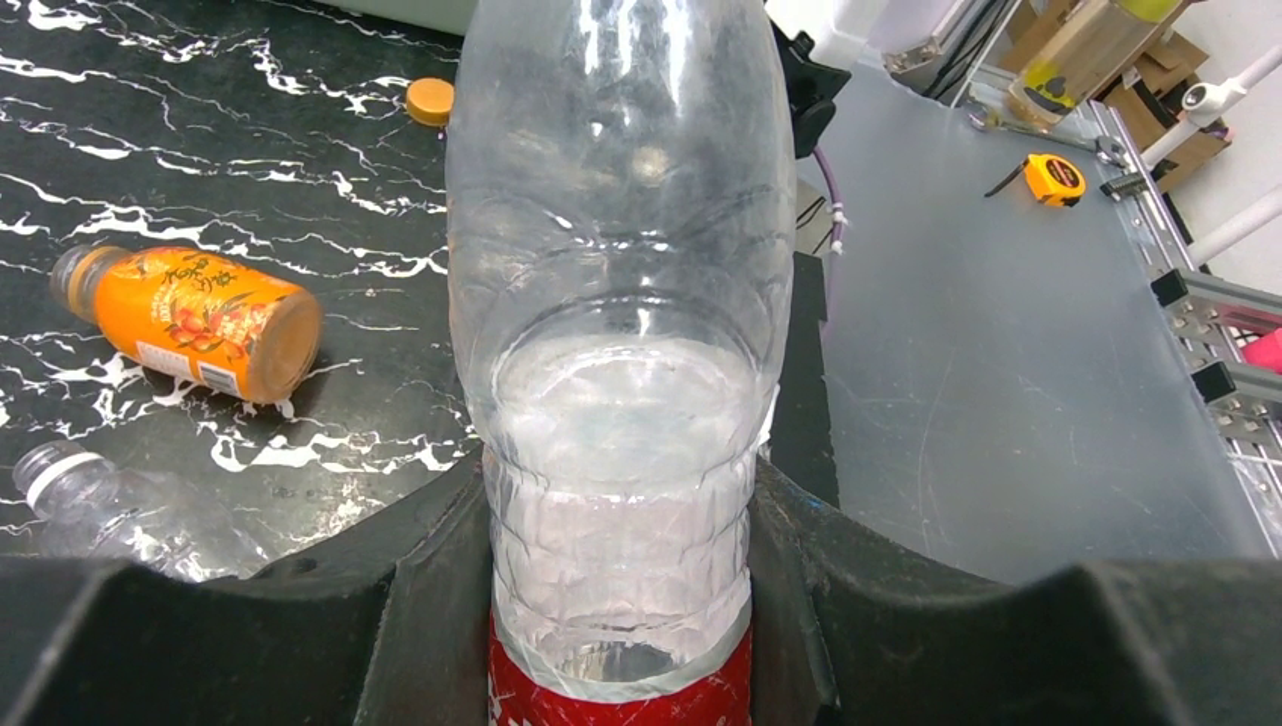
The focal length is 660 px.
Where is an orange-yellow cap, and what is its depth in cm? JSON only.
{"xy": [430, 97], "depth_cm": 49.0}
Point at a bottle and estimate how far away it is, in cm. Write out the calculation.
Position in the image: (215, 324)
Opposite edges: (163, 373), (204, 252)
Size in pixels = √((204 − 163)² + (373 − 252)²) = 128 px
Physical size ≈ 6.2 cm
Depth = focal length × physical size ÷ size in pixels = 660 × 6.2 ÷ 128 = 32.0 cm
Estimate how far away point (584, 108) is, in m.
0.087
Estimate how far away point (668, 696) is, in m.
0.094
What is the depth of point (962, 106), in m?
0.724
